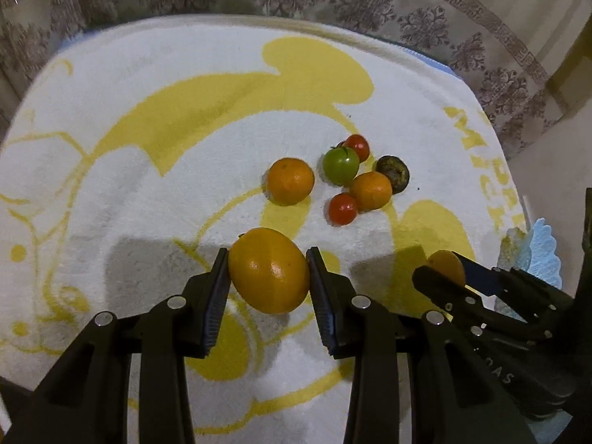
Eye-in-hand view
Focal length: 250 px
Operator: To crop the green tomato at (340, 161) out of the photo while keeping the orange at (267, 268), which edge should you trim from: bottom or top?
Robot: top
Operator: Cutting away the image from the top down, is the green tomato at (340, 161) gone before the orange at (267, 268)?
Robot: yes
